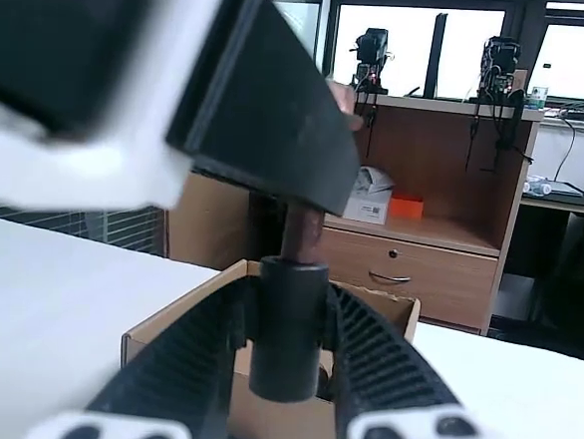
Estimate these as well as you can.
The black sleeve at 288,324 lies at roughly 12.5cm from the camera.
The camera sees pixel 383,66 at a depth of 114.0cm.
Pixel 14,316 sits 36.2cm from the camera.
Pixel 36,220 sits 98.7cm from the camera.
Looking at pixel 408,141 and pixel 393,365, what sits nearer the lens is pixel 393,365.
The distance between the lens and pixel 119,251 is 52.9cm.
